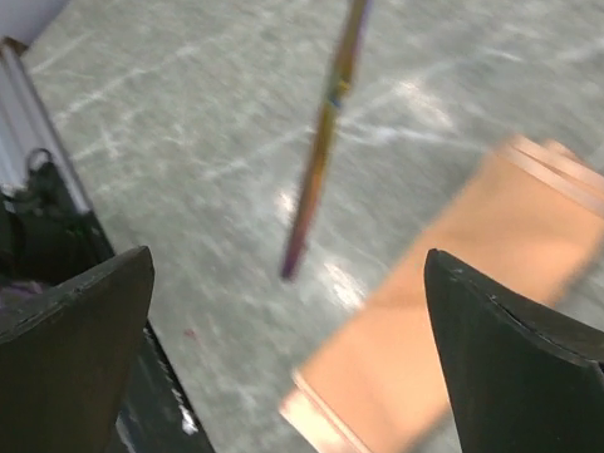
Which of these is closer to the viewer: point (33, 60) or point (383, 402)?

point (383, 402)

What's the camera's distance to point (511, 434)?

3.6 inches

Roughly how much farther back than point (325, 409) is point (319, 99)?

2.3 inches

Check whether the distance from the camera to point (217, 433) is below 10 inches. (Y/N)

N

